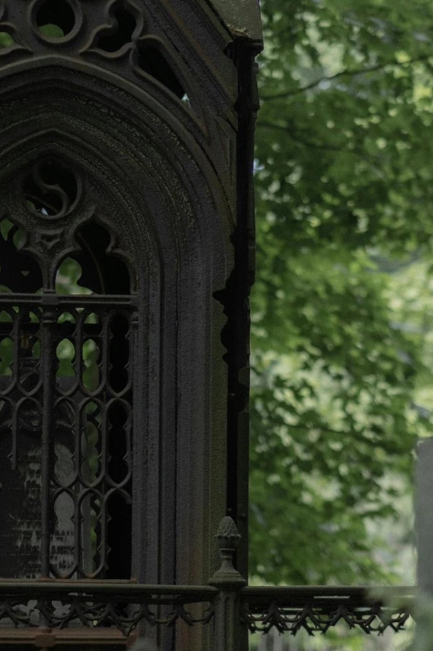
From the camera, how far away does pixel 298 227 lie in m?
15.1

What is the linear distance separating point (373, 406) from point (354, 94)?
8.47 ft

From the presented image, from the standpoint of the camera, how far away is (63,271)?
14435 mm

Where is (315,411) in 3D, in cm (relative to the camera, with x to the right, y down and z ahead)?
(79, 68, 1561)

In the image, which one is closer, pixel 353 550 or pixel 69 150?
pixel 69 150

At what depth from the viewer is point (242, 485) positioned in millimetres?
9253

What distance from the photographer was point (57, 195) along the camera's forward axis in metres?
9.85

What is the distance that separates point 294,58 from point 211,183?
658cm

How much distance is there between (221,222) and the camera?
9.16 meters

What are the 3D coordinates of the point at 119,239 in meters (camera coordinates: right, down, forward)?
(-0.47, -0.41, 9.43)

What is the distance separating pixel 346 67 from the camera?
15894 mm

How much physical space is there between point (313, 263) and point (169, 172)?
6344 millimetres

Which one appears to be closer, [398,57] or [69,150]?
[69,150]

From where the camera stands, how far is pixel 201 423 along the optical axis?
358 inches

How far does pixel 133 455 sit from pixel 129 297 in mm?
781

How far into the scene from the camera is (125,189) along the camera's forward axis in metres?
9.42

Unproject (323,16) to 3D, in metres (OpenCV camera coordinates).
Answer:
(0.83, -2.39, 15.28)

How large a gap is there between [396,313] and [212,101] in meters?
11.2

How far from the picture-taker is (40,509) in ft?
30.9

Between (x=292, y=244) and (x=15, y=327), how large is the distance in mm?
5929
